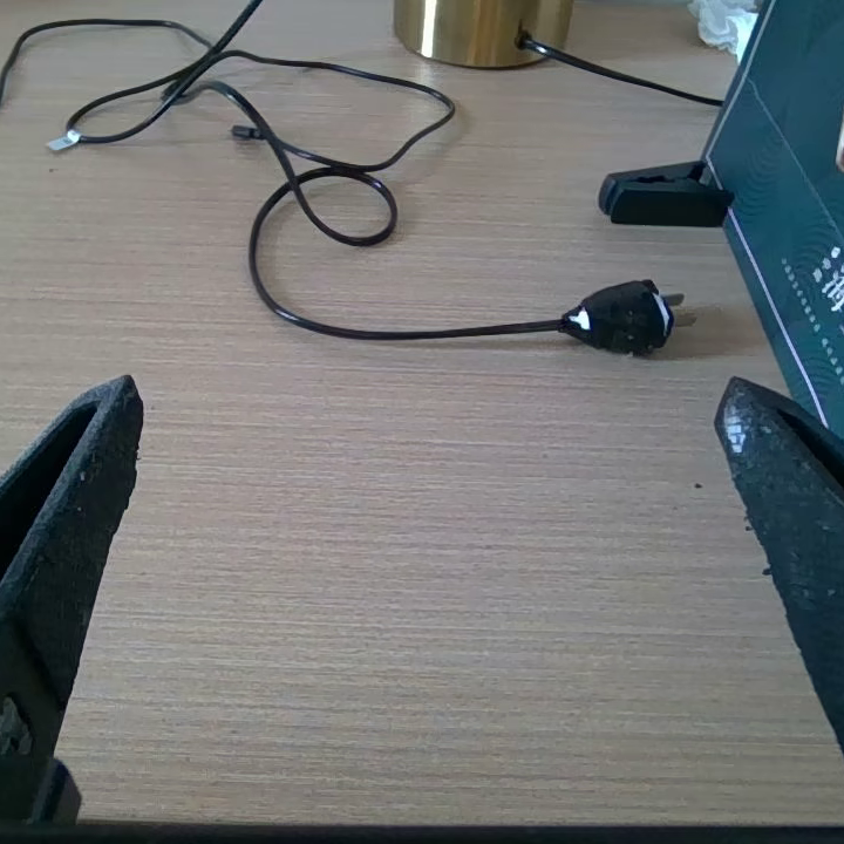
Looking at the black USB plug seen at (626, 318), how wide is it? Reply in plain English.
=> The estimated width of the black USB plug seen at (626, 318) is 3.4 cm.
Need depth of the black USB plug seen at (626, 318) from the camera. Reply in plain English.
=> Seen from the camera, the black USB plug seen at (626, 318) lies at a depth of 34.1 cm.
